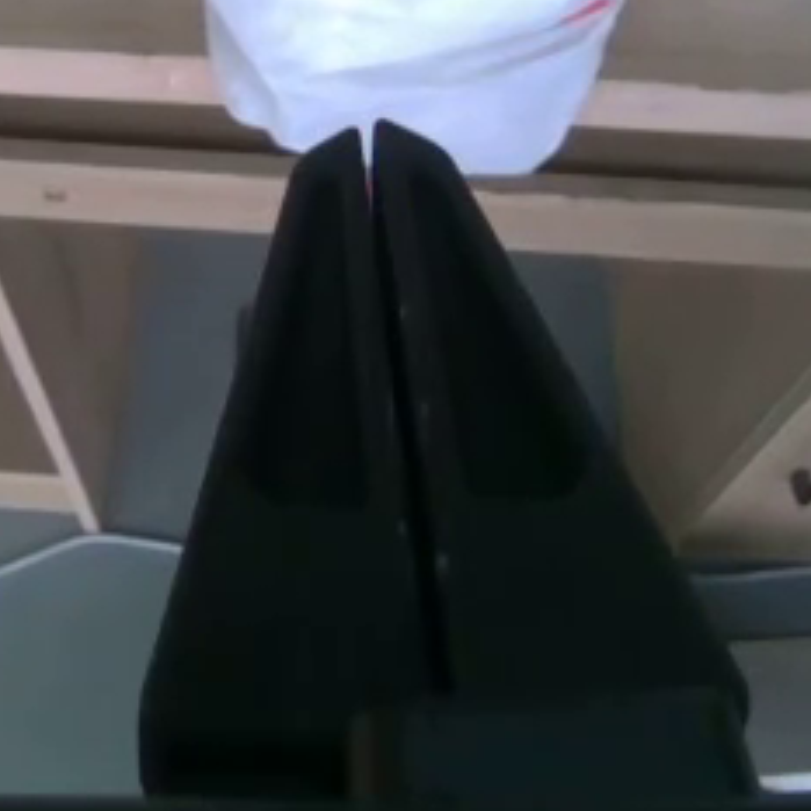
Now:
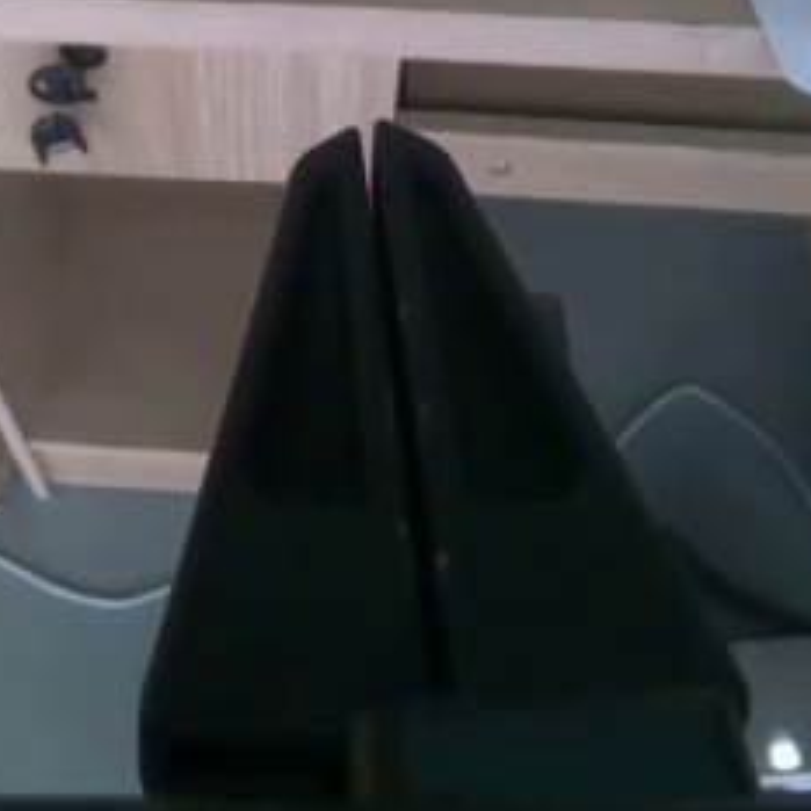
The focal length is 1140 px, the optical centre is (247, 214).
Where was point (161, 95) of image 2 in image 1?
out of view
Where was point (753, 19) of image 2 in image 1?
[203, 48]
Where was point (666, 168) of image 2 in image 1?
[212, 194]
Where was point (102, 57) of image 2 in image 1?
out of view
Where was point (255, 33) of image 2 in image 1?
out of view
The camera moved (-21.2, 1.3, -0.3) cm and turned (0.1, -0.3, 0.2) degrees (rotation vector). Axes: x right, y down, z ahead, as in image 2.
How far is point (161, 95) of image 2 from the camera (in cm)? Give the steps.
In image 1: out of view, so can't triangulate
Depth by eye ≈ 51.6 cm
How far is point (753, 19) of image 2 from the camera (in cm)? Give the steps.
In image 1: (203, 48)
Lens distortion: small
With the camera's turn undone = (203, 48) rotated by (-0.1, 0.3, -0.2) degrees = (208, 50)
Parallax in x = 208 − 753 = -545 px
Pixels from centre = 208 − 247 = -39 px
Depth = (focal length × move right − pixels from centre × move ahead) ÷ parallax = (1140 × (-21.2) − (-39) × (-0.3)) ÷ (-545) = (-24168 − 11.7) ÷ (-545) = -24179.7 ÷ (-545) = 44.4 cm
